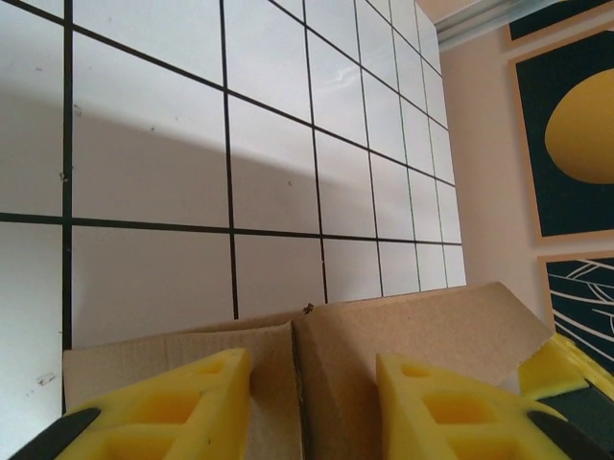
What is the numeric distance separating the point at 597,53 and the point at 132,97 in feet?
2.302

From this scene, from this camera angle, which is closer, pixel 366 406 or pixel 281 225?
pixel 366 406

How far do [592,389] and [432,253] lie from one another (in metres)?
0.335

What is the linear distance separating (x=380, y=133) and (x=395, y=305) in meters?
0.355

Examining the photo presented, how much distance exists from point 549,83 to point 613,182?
0.191 meters

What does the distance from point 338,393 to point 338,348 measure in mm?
12

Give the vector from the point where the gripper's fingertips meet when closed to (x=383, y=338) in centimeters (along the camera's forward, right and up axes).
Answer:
(1.7, 2.1, 0.3)

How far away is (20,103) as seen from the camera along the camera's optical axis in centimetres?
16.9

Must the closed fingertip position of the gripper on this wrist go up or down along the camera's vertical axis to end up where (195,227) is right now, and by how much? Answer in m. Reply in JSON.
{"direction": "up", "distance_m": 0.037}

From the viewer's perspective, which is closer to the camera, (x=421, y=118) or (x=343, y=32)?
(x=343, y=32)

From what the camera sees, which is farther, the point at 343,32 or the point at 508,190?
the point at 508,190

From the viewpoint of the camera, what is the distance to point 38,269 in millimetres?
167

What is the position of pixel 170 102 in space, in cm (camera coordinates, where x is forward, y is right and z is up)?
(23.0, -8.2, 7.9)

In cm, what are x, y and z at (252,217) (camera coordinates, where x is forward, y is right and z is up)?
(27.2, -3.7, 1.1)

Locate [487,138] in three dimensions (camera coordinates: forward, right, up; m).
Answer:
(0.675, 0.327, 0.168)

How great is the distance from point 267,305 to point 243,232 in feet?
0.180

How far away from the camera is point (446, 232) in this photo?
585 millimetres

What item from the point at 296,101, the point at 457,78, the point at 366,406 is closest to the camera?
the point at 366,406

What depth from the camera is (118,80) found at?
0.206 meters

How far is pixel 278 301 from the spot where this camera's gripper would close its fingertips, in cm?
18.9

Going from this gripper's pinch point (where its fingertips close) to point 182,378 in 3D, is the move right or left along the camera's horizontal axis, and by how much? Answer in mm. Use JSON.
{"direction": "left", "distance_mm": 26}

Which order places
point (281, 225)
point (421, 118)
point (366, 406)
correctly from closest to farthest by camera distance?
point (366, 406), point (281, 225), point (421, 118)

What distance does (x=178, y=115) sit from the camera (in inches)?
9.22

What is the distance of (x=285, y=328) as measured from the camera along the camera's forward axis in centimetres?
9.1

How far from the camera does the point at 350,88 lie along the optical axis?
0.406m

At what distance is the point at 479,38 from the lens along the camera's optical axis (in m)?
0.697

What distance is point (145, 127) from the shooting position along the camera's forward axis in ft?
0.706
